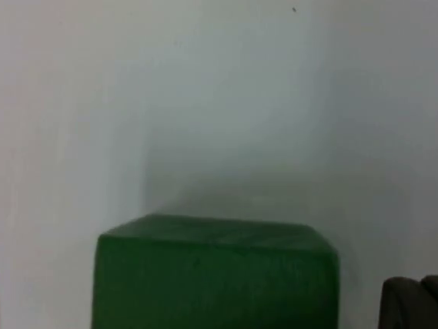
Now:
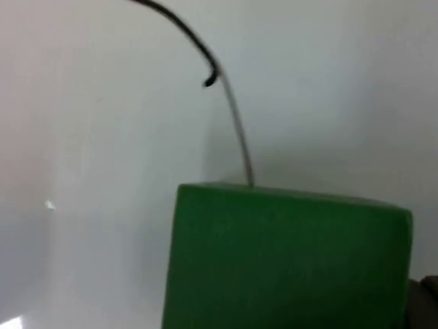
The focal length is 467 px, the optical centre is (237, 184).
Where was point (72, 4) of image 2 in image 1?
out of view
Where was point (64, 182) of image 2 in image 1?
out of view
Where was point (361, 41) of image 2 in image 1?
[94, 73]
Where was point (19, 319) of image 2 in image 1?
out of view
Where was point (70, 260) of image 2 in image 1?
out of view
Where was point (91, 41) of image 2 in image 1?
out of view
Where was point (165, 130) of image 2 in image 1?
out of view
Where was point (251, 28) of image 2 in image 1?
out of view
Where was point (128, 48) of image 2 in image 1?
out of view
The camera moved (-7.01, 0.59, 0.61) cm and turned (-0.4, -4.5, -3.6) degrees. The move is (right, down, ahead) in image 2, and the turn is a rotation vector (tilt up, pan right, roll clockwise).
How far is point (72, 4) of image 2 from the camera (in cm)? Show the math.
In image 1: out of view, so can't triangulate
Depth by eye ≈ 16.1 cm
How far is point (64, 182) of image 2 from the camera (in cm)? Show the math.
In image 1: out of view, so can't triangulate
Depth by eye ≈ 16.0 cm
